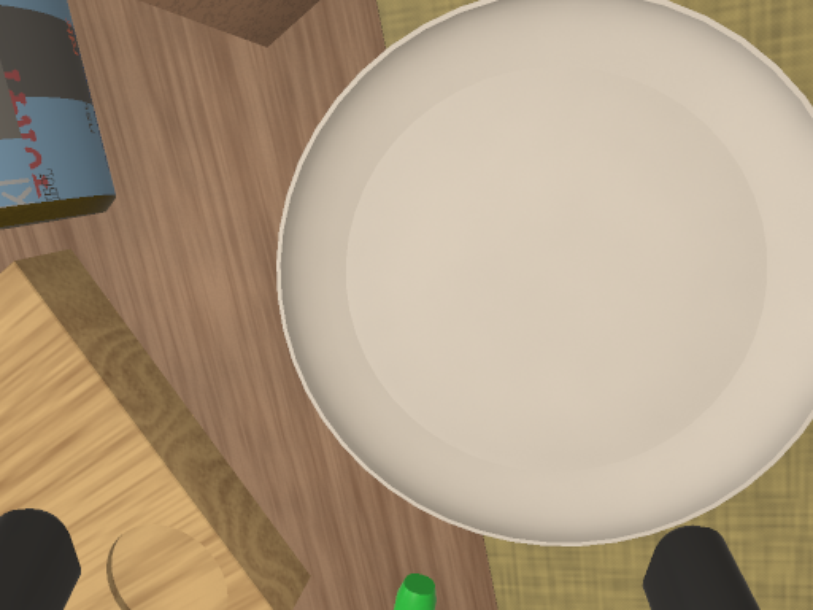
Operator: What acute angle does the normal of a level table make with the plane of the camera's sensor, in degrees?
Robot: 72
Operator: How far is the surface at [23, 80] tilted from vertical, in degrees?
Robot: 20
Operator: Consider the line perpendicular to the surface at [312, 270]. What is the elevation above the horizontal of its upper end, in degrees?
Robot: 59
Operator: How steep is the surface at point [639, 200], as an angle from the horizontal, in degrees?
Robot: 0
